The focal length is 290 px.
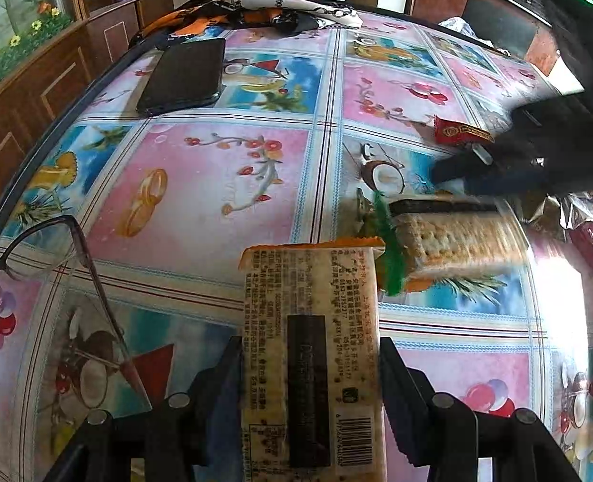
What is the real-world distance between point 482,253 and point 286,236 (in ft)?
0.357

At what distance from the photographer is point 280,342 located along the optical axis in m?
0.105

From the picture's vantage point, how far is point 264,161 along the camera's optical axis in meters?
0.186

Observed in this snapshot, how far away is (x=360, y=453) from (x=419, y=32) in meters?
0.616

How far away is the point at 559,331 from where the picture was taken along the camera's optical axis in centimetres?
13.2

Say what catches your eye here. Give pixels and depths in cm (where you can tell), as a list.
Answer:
- patterned tablecloth [199, 185]: 17.4 cm
- green-edged cracker packet [451, 239]: 13.9 cm
- orange-edged cracker packet [311, 342]: 10.6 cm
- black phone [184, 75]: 24.0 cm
- red snack packet [460, 133]: 20.4 cm
- crumpled silver foil bag [565, 213]

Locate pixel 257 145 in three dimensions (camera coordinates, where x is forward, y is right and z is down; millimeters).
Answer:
(195, -27, -67)

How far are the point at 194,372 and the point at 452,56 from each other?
524 millimetres

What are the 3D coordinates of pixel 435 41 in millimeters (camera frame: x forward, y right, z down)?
(393, 240, -367)

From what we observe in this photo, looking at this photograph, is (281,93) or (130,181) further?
(281,93)

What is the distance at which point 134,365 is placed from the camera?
0.116m

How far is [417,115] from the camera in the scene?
0.232 metres

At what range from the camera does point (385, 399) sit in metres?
0.090

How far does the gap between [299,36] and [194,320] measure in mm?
370

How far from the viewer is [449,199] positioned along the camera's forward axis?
0.155m

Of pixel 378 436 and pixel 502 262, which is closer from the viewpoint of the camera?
pixel 378 436

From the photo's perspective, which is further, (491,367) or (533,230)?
(533,230)

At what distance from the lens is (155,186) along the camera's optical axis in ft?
0.567
